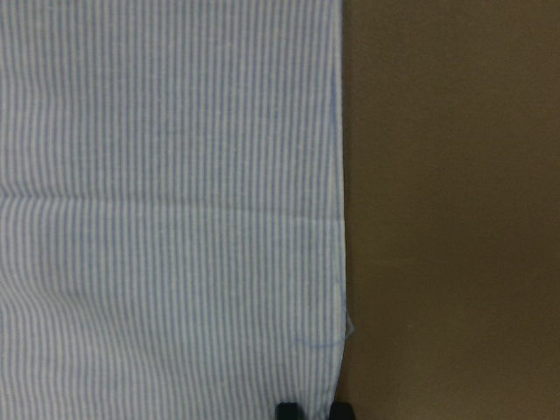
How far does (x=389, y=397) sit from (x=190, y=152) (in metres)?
0.114

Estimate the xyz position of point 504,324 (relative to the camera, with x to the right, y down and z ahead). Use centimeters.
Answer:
(8.1, 4.2, 14.6)

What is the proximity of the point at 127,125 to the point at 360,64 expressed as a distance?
0.079m

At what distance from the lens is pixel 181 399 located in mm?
149

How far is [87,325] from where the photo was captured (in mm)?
143

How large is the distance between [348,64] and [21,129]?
0.109 metres

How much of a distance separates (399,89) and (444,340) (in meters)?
0.090

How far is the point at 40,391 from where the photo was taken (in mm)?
147

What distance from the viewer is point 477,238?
0.141 m

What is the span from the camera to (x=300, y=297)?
5.59 inches

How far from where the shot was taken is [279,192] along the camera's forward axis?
13.7 cm

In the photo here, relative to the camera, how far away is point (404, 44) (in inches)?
5.20

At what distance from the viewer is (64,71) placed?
130mm

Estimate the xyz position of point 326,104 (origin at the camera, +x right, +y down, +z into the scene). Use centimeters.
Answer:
(1.5, -3.4, 13.3)

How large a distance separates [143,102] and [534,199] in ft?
0.447

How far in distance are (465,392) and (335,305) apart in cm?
6.0

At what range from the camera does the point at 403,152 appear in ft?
0.449

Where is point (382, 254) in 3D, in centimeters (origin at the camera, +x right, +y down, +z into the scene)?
(3.6, 1.6, 14.1)
